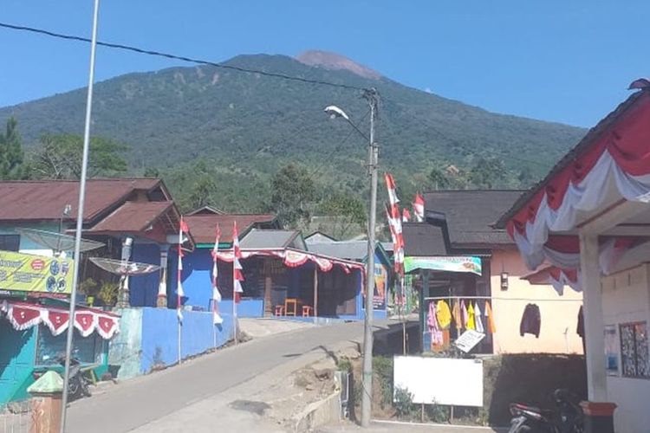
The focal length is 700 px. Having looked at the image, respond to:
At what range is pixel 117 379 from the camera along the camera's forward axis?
18.2 metres

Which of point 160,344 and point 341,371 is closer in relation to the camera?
point 341,371

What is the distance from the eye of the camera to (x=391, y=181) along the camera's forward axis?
16031mm

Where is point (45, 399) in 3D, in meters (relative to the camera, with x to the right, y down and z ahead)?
(-3.33, 2.19, 8.32)

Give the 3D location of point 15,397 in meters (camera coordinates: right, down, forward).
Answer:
(-6.71, 3.91, 15.10)

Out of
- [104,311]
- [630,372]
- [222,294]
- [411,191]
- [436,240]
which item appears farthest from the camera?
[411,191]

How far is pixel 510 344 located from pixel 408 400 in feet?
15.5

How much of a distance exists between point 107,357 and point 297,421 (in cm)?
741

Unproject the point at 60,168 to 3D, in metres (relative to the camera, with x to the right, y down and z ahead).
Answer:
(-21.23, -3.86, 55.94)

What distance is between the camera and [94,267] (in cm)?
2350

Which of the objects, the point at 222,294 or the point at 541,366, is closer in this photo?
the point at 541,366

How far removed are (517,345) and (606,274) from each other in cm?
811

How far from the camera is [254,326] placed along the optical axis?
27.6m

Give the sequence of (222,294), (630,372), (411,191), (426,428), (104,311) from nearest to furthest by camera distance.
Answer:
(630,372) < (426,428) < (104,311) < (222,294) < (411,191)

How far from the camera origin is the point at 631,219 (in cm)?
863

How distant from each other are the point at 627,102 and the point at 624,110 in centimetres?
9

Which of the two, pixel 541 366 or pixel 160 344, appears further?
pixel 160 344

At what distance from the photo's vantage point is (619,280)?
11930 millimetres

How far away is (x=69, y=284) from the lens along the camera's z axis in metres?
16.7

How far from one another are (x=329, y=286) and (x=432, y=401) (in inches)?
784

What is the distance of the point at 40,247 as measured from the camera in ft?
75.2

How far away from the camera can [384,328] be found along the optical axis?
2797cm

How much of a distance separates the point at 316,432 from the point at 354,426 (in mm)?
1457
